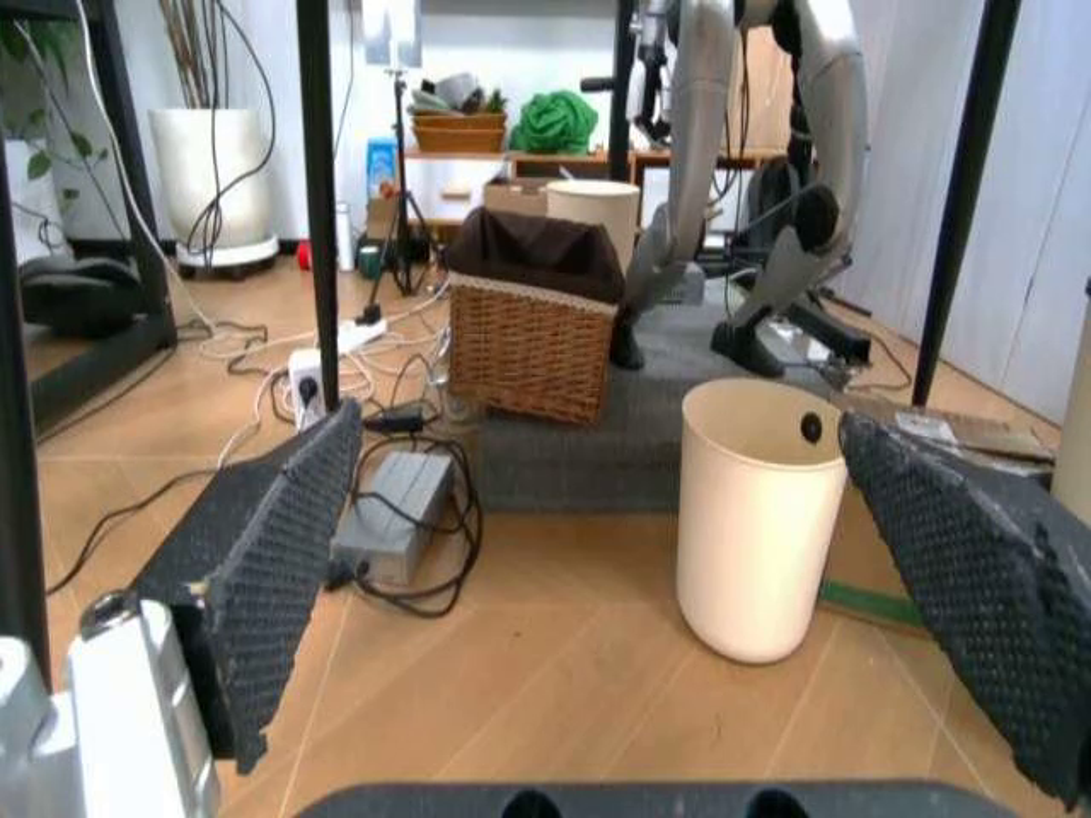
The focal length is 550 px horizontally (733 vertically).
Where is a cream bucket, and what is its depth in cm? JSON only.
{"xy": [754, 513], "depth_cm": 67.9}
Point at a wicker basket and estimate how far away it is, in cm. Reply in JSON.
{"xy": [531, 333], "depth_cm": 101.2}
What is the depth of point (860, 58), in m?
1.030
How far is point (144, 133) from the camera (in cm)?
251.3
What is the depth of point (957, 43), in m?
1.640
